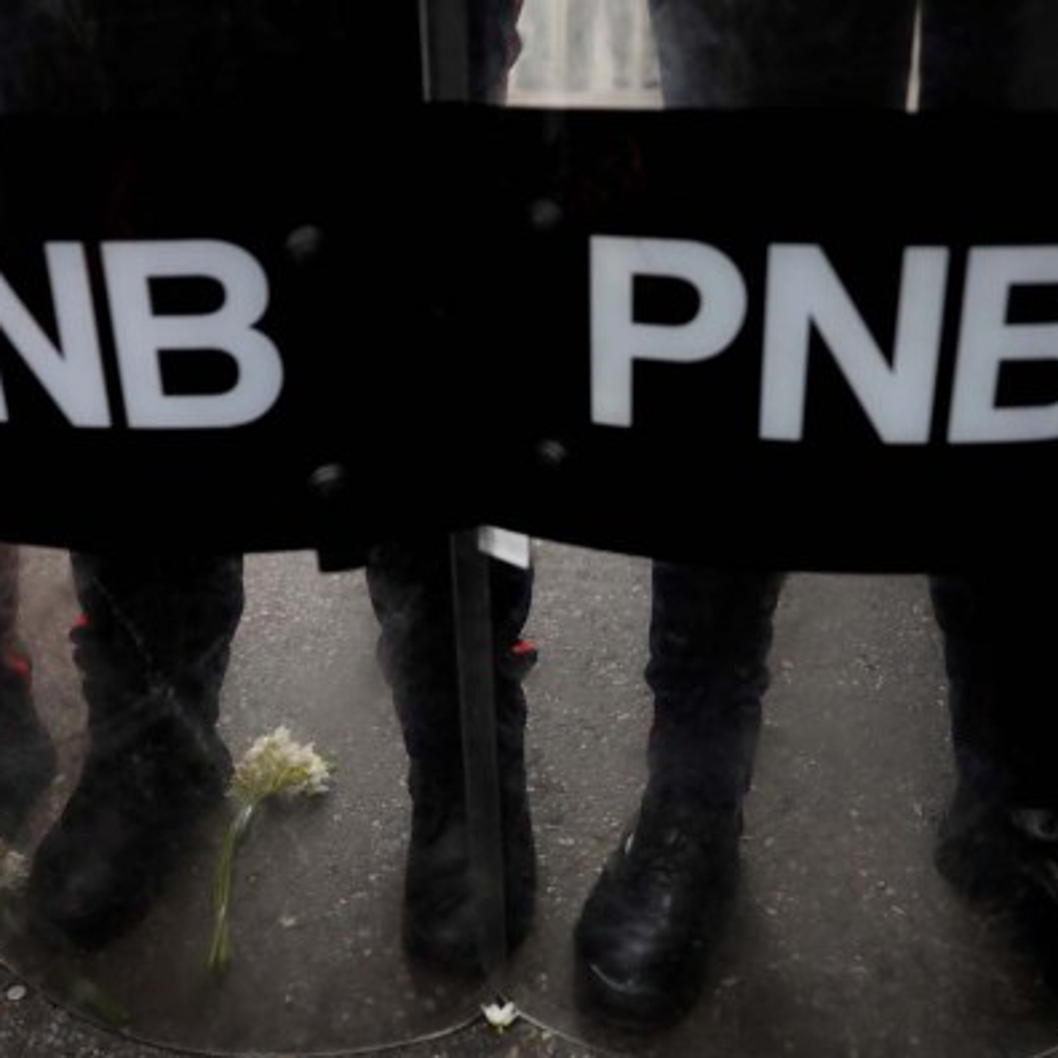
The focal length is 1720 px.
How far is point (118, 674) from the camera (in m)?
1.413
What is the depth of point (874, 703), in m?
1.354
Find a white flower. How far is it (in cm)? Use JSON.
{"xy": [249, 794], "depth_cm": 144.6}
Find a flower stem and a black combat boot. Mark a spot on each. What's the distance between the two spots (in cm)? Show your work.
Flower stem: pixel (225, 891), depth ≈ 146.2 cm
Black combat boot: pixel (682, 800), depth ≈ 142.4 cm
Gap in the image plane ≈ 39.5 cm
Depth gap = 146.2 − 142.4 = 3.8 cm
Distance = √(gap in the image plane² + depth gap²) = √(39.5² + 3.8²) = 39.7 cm
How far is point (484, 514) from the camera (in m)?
1.317
